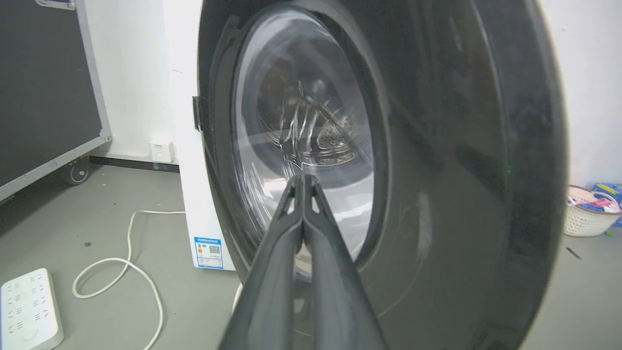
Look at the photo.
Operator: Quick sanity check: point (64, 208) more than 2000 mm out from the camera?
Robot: no
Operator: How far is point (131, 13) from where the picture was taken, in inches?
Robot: 33.4 in
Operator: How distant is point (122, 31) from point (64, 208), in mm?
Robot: 711 mm
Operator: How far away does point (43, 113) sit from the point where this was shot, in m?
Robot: 0.758 m
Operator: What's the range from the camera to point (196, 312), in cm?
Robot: 57.0 cm
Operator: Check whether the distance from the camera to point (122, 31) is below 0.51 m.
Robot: no
